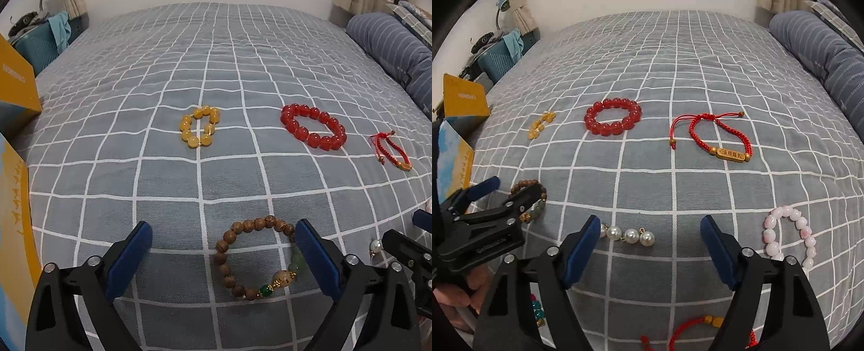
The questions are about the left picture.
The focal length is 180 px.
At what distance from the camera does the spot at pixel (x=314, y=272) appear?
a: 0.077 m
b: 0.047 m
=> a
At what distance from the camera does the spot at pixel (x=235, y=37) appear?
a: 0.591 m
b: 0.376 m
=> b
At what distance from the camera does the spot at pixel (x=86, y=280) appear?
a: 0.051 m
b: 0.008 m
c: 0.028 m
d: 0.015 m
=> a
